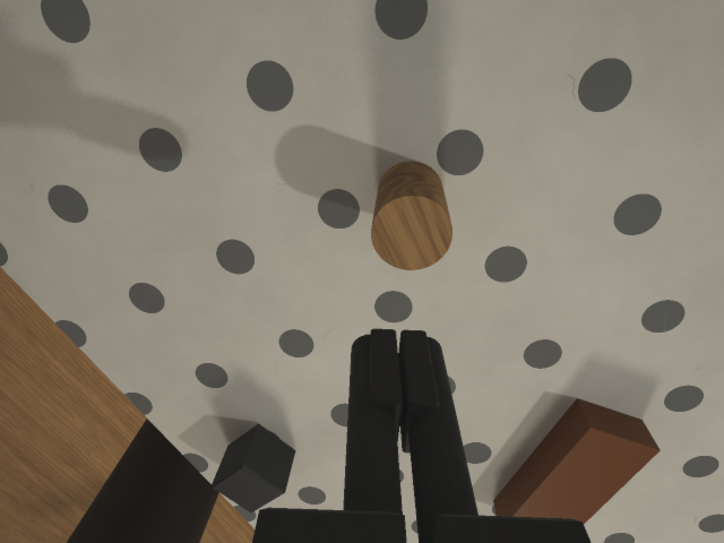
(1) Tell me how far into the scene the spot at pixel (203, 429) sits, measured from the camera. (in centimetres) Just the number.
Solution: 25.5
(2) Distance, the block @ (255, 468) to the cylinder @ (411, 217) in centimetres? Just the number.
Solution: 16.1
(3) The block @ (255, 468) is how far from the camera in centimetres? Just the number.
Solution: 22.8
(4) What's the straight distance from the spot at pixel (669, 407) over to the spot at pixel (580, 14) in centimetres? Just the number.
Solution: 18.4
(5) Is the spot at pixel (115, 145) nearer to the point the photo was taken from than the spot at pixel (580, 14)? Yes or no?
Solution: no
